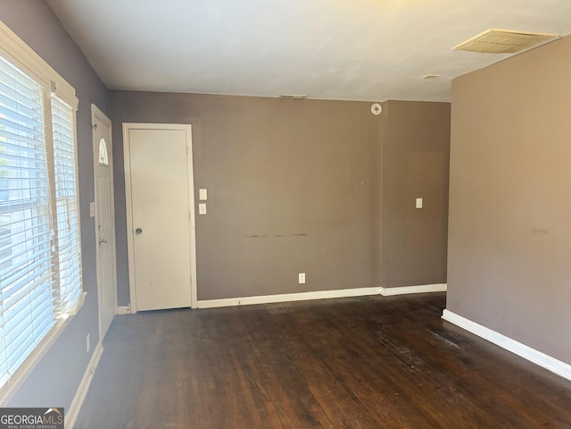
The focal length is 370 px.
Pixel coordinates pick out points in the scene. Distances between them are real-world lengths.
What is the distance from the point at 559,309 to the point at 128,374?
3312 mm

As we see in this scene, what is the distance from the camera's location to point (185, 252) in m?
4.25

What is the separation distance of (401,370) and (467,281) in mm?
1312

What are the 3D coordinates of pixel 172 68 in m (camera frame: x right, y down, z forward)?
(-1.00, -1.29, 3.24)

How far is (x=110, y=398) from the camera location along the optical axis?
8.21ft

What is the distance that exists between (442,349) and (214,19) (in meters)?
3.13

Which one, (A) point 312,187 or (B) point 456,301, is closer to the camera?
(B) point 456,301

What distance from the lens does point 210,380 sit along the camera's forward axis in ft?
8.95

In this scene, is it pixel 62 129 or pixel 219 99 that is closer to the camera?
pixel 62 129

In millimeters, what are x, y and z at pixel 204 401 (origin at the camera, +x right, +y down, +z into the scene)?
(-541, 1252, 2457)

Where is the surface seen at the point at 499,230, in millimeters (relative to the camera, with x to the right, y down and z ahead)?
(1905, 139, 3270)

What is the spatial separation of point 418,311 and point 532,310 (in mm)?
1316

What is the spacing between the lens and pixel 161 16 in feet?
7.34

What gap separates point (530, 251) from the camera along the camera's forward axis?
2.98m

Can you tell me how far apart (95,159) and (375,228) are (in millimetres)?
3316

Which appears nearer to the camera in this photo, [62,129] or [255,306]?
[62,129]

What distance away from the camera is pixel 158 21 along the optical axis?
230 cm

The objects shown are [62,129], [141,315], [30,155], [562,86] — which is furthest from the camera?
[141,315]

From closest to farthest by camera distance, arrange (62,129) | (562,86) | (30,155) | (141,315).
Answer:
(30,155) → (62,129) → (562,86) → (141,315)

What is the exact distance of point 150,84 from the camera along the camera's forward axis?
3.77 metres

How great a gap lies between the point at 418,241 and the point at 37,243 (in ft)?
13.9

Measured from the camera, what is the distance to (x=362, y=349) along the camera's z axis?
3.23 meters

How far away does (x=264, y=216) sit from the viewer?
176 inches
